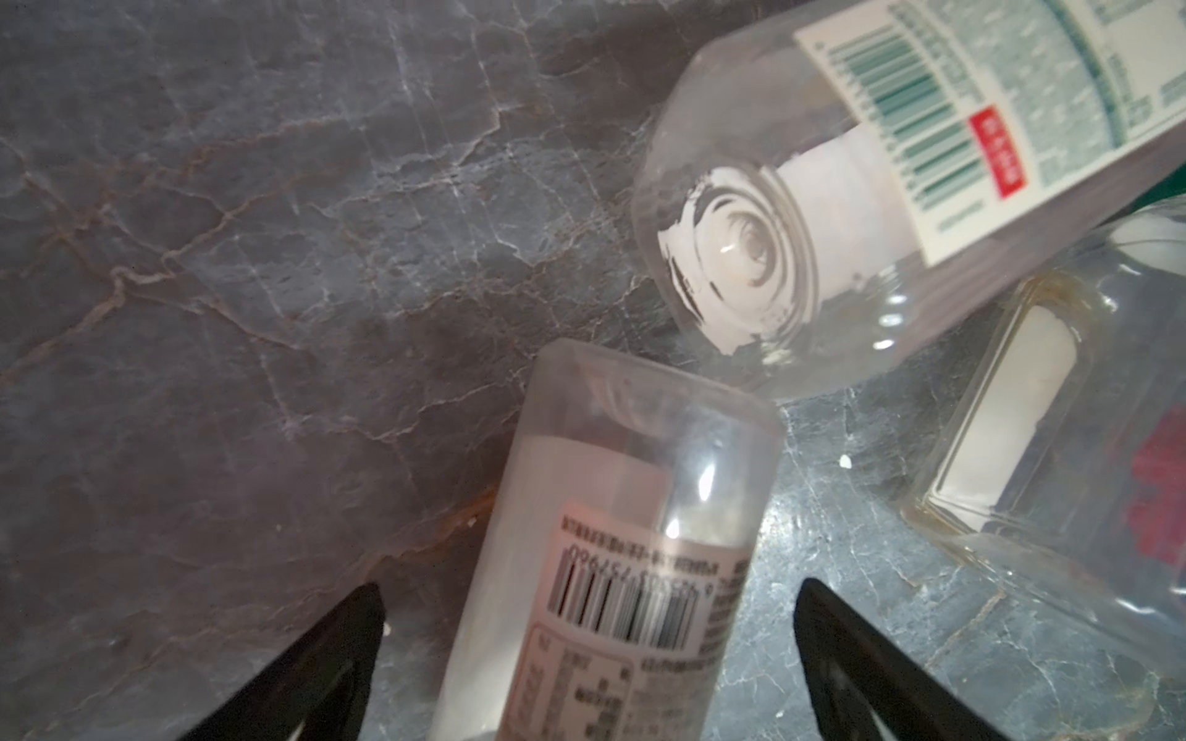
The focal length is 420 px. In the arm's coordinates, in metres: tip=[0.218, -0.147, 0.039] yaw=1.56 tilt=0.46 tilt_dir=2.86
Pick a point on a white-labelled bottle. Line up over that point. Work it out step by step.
White-labelled bottle: pixel (616, 501)
Going straight down, the gripper lands at: (585, 609)
Gap right in the image ≈ 0.002 m
Gap up in the image ≈ 0.029 m
Image right, in the arm's axes = (cos(yaw), sin(yaw)) = (cos(1.56), sin(1.56)) = (0.011, 1.000)
Image up, in the arm's axes = (-sin(yaw), cos(yaw)) = (-1.000, 0.011)
Move = gap right × image right + gap up × image up = 0.002 × (0.011, 1.000) + 0.029 × (-1.000, 0.011) = (-0.029, 0.002) m
New position = tip + move = (0.218, -0.147) + (-0.029, 0.002) = (0.189, -0.145) m
Length of the move = √((-0.029)² + 0.002²) = 0.029 m
Lined up before the move (within 0.02 m)? 0.029 ≥ 0.02, so no
